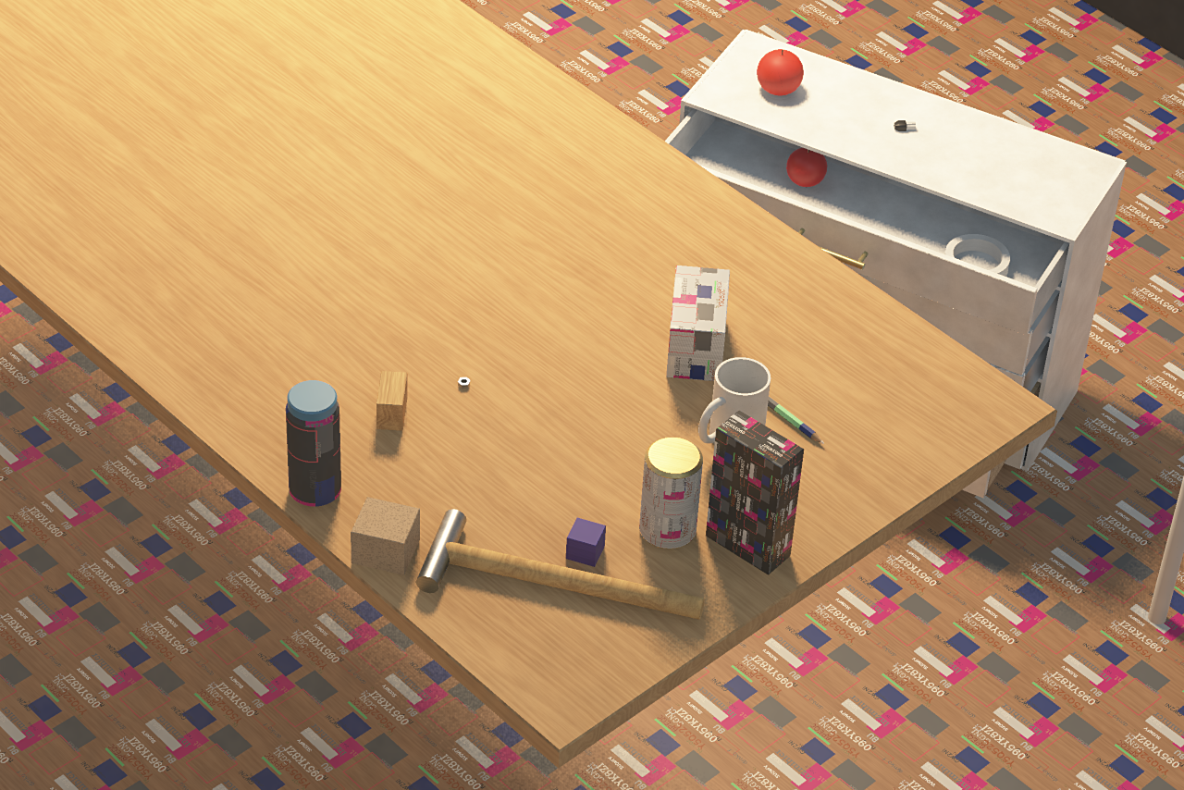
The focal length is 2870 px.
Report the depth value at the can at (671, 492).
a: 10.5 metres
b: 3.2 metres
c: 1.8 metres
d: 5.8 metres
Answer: b
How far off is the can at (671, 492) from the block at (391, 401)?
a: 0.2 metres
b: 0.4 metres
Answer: b
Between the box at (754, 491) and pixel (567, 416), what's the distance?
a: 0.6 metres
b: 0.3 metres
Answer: b
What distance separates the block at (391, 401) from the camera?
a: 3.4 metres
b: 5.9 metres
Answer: a
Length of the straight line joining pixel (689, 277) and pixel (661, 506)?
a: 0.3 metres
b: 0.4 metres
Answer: b
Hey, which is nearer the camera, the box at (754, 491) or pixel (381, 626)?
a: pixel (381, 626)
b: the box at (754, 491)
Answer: b
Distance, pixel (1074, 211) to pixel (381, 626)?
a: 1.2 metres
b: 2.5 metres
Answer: a
